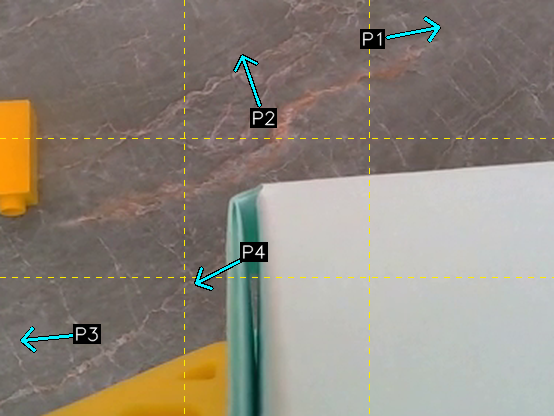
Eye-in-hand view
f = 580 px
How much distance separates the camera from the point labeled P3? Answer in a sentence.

In camera coordinates, the point labeled P3 has a depth of 20.6 centimeters.

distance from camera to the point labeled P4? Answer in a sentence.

Judging by eye, the point labeled P4 is 22.3 centimeters from the camera.

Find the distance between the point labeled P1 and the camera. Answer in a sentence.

The distance from the camera to the point labeled P1 is 28.3 centimeters.

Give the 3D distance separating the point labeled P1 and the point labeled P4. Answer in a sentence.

distance from the point labeled P1 to the point labeled P4 is roughly 17.3 centimeters

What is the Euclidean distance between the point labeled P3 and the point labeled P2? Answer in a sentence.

Measured point to point, the point labeled P3 and the point labeled P2 are 14.7 centimeters apart.

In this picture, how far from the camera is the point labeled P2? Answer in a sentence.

The point labeled P2 appears at a camera distance of 25.8 centimeters.

